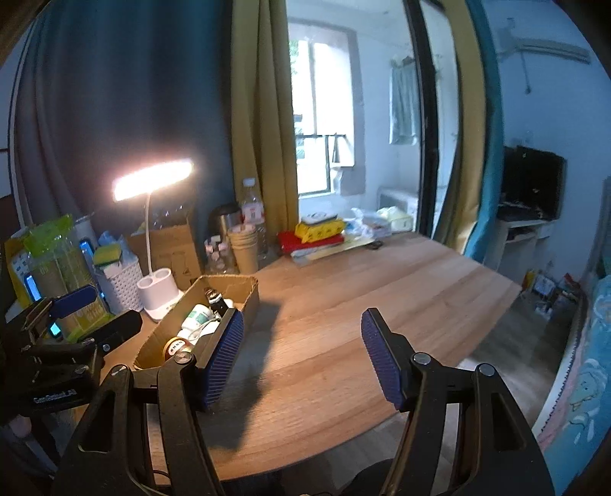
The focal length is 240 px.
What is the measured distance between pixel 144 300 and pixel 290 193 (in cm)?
49.1

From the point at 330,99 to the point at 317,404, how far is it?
259.1 cm

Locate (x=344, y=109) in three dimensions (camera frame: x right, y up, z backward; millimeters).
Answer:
(444, 1465, -2128)

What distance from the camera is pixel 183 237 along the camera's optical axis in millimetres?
481

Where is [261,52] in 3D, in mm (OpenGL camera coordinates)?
(-111, 536, -466)

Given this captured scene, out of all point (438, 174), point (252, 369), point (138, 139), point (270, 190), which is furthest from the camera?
point (438, 174)

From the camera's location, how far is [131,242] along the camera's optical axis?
43.1 centimetres

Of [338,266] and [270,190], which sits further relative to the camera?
[270,190]

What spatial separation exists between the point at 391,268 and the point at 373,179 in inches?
86.09

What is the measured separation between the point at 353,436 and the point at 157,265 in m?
0.525

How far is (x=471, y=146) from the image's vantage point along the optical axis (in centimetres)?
83.7

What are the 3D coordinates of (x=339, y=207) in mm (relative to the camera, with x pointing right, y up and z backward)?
(415, 461, -2567)

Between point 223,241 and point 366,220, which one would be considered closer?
point 223,241

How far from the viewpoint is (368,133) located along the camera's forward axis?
2.256 meters

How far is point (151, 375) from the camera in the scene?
63mm

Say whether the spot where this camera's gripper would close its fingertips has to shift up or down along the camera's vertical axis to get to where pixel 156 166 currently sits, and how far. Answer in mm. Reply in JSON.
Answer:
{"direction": "up", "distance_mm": 168}

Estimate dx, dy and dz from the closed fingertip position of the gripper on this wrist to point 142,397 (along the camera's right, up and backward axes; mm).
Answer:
(-57, -16, 73)

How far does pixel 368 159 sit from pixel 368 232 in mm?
1989

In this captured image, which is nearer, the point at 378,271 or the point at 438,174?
the point at 378,271

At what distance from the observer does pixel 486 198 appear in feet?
2.735

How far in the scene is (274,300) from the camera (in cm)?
48.7

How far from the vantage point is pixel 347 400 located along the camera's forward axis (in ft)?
0.869

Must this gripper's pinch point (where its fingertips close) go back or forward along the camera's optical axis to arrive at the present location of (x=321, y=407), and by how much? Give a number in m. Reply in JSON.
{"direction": "forward", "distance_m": 0.130}

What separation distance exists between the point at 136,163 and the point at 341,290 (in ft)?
1.985

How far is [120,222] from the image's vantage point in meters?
0.507

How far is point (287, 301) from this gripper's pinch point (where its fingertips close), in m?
0.360

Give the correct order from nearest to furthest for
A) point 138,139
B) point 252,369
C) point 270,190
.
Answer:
1. point 252,369
2. point 138,139
3. point 270,190
